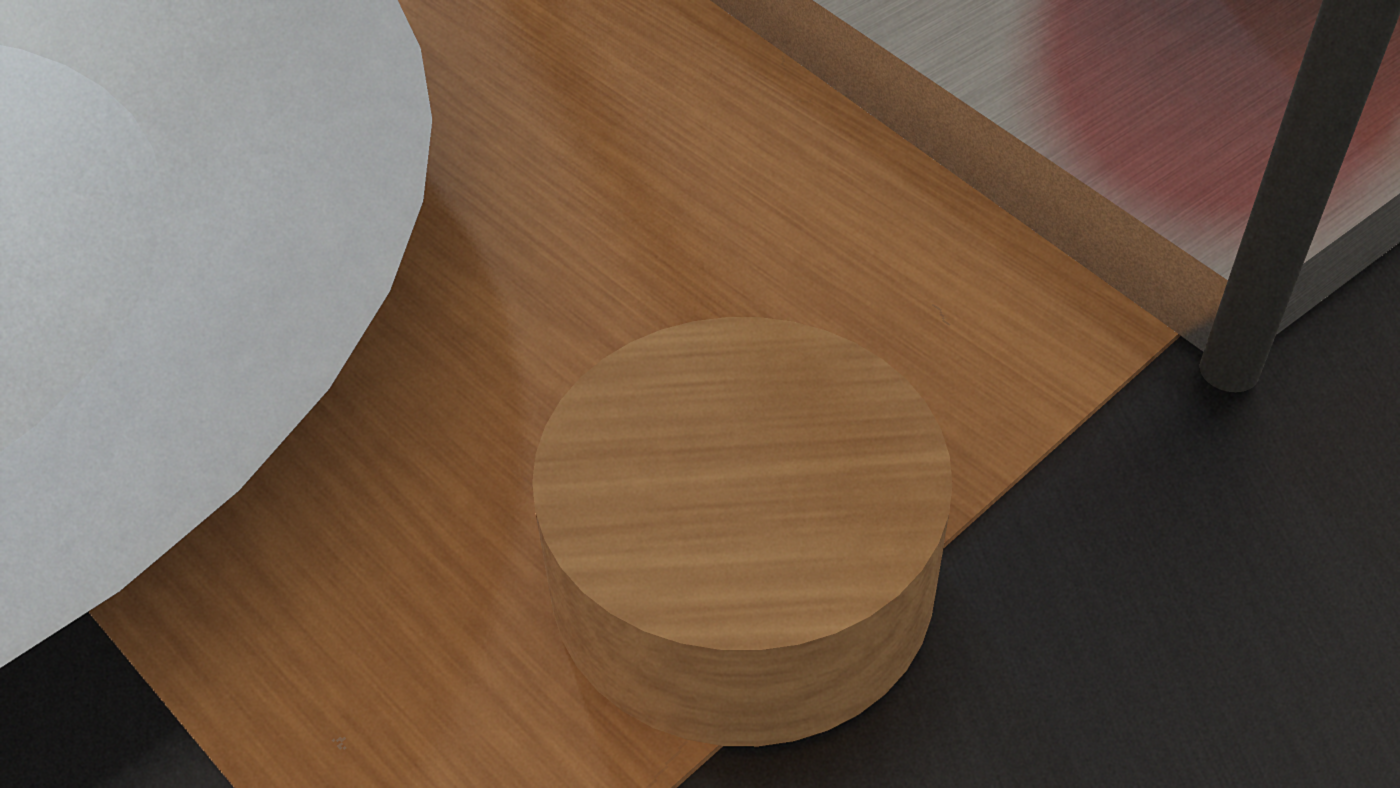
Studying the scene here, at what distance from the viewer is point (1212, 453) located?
0.686 feet

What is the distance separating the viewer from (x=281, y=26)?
9.89 inches

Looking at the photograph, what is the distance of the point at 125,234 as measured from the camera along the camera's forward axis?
235mm

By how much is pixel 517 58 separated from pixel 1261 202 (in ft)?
0.43

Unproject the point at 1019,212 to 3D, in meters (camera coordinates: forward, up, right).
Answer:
(0.237, 0.028, 0.049)

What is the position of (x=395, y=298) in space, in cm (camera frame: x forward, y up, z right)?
(23.0, 1.4, -4.6)

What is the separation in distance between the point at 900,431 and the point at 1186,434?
0.169ft

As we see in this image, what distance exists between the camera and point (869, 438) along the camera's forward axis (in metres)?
0.18

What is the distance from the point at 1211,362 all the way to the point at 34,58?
20.0 centimetres

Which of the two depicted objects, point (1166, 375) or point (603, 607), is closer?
point (603, 607)

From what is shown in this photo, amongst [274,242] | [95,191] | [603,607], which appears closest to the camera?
[603,607]

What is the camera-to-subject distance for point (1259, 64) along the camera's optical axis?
23.9 centimetres

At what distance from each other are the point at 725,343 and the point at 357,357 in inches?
2.39

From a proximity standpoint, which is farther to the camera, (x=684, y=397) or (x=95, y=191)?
(x=95, y=191)

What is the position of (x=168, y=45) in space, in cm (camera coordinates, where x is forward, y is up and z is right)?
(25.8, 5.9, -9.0)

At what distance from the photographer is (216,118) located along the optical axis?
0.25 meters

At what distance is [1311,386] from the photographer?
0.710 feet

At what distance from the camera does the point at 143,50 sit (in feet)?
0.85

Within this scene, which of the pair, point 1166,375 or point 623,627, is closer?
point 623,627

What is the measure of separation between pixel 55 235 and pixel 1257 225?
17.5 centimetres

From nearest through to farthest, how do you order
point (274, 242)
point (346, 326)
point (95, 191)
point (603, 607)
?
1. point (603, 607)
2. point (346, 326)
3. point (274, 242)
4. point (95, 191)

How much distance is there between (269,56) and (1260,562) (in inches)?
6.67

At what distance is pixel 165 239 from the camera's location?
233 millimetres
